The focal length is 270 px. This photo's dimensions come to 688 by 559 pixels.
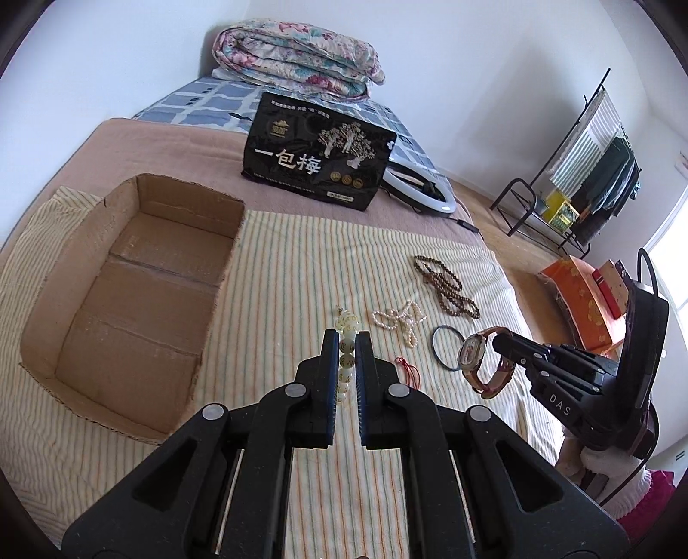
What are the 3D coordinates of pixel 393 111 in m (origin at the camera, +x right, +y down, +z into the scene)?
(0.314, -1.030, 1.471)

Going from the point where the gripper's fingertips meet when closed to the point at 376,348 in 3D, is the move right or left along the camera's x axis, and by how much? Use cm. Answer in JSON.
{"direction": "right", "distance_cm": 3.6}

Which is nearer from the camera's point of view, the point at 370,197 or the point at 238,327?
the point at 238,327

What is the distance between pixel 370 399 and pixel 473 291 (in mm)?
435

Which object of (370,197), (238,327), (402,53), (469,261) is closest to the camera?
(238,327)

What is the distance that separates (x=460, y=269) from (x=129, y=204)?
545 millimetres

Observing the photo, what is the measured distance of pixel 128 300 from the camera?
0.204 meters

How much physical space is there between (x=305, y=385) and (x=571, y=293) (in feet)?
5.997

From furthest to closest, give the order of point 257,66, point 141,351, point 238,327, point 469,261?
point 257,66 > point 469,261 > point 238,327 > point 141,351

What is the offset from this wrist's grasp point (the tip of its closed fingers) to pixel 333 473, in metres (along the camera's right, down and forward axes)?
(-0.010, 0.151, 0.061)

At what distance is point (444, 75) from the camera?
125.3cm

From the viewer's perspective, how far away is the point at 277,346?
0.833ft

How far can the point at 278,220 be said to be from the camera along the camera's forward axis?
36.8cm

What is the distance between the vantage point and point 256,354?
0.787 feet

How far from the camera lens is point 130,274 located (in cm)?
21.9

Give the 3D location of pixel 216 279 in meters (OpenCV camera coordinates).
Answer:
(-0.141, 0.009, 0.268)

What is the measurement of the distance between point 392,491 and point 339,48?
4.103 ft

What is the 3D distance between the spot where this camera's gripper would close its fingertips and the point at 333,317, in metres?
0.174

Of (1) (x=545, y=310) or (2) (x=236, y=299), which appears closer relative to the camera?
(2) (x=236, y=299)

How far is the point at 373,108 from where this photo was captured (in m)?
1.231

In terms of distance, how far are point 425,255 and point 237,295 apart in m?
0.325

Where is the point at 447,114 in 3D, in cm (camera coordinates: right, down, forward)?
(70.0, -106.9, 147.9)

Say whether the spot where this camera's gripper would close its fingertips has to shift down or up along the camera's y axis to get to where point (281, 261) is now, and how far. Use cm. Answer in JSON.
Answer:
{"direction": "up", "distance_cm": 4.7}

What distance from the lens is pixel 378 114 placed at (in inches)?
45.60

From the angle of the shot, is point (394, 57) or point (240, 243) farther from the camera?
point (394, 57)

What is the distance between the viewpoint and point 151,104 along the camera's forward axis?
0.519 metres

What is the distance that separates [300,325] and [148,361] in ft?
0.540
